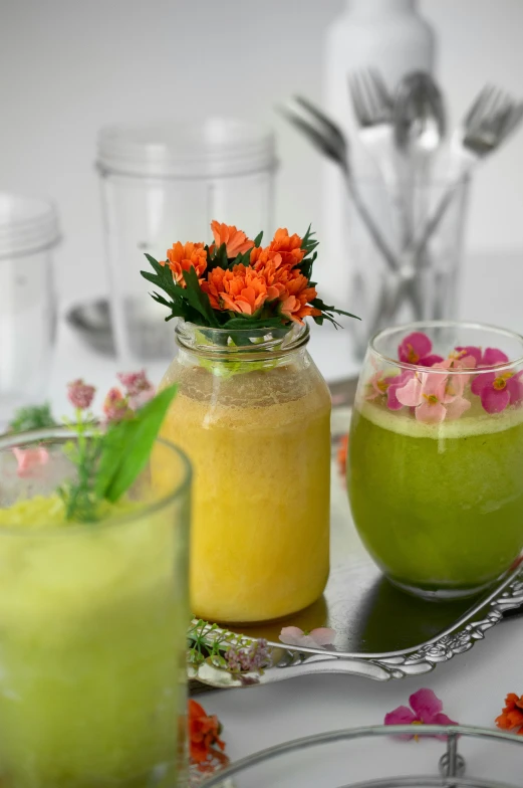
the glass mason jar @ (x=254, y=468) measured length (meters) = 0.129
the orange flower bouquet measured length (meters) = 0.094
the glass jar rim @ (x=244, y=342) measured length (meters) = 0.058
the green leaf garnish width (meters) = 0.018
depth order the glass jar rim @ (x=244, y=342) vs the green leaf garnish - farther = glass jar rim
